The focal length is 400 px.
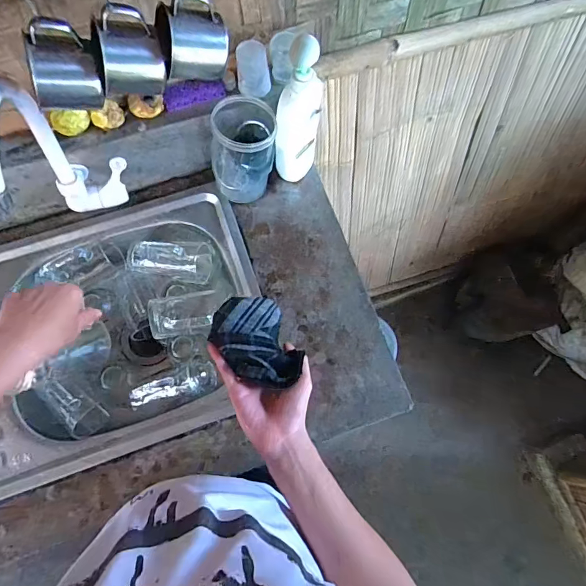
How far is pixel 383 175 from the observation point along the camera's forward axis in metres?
0.960

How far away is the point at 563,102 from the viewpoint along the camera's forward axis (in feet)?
3.017

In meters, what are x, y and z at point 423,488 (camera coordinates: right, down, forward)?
(0.462, 0.688, 1.409)

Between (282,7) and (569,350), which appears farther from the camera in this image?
(569,350)

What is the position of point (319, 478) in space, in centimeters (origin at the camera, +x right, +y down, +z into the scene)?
(3.0, 21.2, 45.8)

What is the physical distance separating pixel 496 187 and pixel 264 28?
815mm

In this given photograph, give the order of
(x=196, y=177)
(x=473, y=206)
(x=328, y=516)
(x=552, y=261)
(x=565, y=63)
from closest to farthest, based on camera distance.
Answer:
(x=328, y=516), (x=196, y=177), (x=565, y=63), (x=473, y=206), (x=552, y=261)

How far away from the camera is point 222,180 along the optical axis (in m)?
0.669

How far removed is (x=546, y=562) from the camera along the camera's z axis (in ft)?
4.052

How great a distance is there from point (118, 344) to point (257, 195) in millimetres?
377

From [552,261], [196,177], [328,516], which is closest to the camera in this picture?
[328,516]

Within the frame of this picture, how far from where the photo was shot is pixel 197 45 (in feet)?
1.307

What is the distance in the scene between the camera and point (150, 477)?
0.577 meters

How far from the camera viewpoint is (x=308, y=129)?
63.1cm

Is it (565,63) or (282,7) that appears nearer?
(282,7)

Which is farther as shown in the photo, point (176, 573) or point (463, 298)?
point (463, 298)

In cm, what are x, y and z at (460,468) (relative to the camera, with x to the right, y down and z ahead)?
(58.6, 61.4, 139.6)

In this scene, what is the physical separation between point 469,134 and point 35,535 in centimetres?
110.4

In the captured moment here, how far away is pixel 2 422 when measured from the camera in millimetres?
596

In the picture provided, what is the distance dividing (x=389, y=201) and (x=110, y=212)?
0.675 meters

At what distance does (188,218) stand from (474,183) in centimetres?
79.3

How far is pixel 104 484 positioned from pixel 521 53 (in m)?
1.053

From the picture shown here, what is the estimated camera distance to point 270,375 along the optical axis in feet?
1.597
